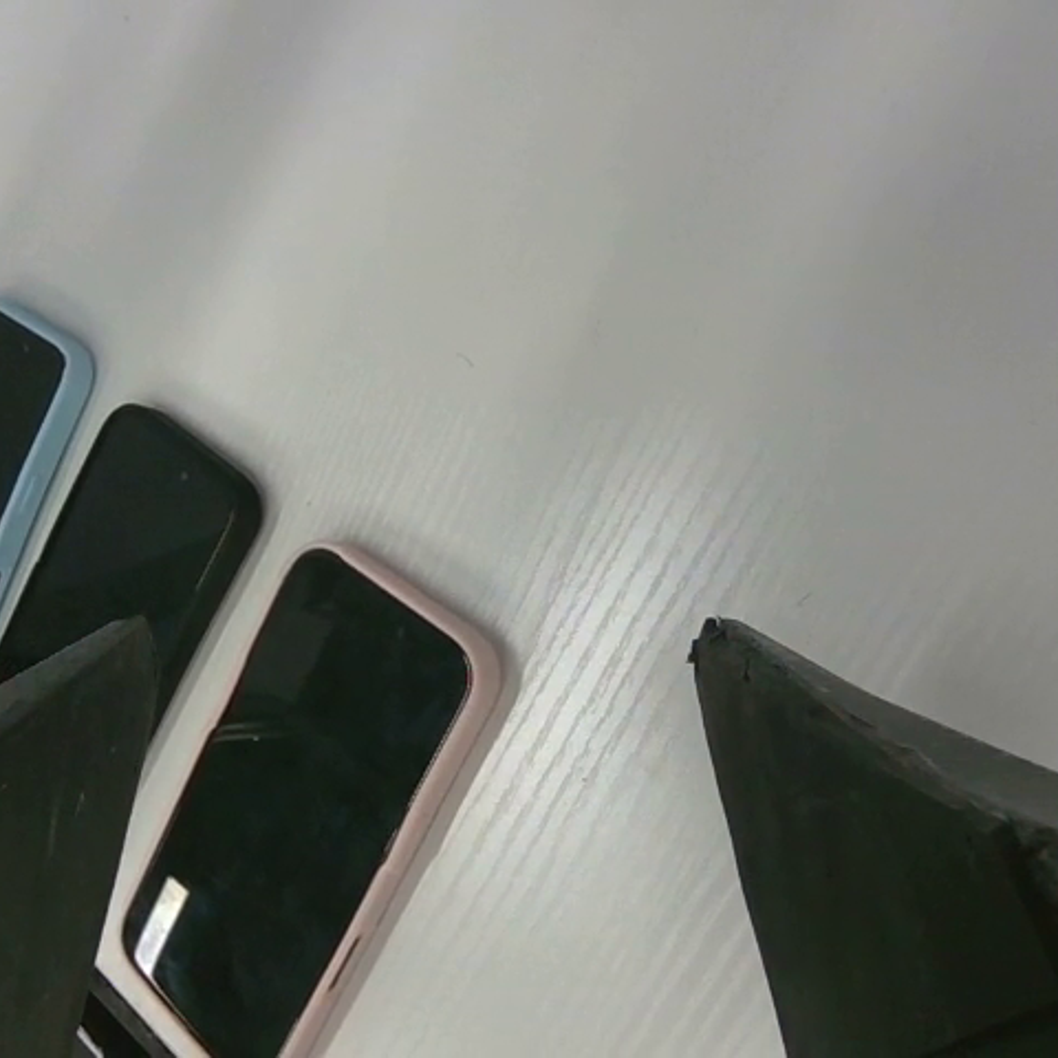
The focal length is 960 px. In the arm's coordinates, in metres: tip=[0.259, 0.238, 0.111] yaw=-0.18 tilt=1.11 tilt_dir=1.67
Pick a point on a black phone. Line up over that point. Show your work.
Black phone: pixel (148, 541)
Where the gripper would land: (628, 653)
Error right in the picture ≈ -0.156 m
Error up in the picture ≈ 0.039 m
Picture right, in the arm's axes = (cos(yaw), sin(yaw)) = (cos(-0.18), sin(-0.18)) = (0.984, -0.179)
Picture up, in the arm's axes = (-sin(yaw), cos(yaw)) = (0.179, 0.984)
Move = error right * picture right + error up * picture up = -0.156 * (0.984, -0.179) + 0.039 * (0.179, 0.984) = (-0.147, 0.066) m
Target = tip + move = (0.259, 0.238) + (-0.147, 0.066) = (0.112, 0.304) m
Distance to move = sqrt((-0.147)^2 + 0.066^2) = 0.161 m
Lined up before the move (within 0.02 m)? 0.161 >= 0.02, so no
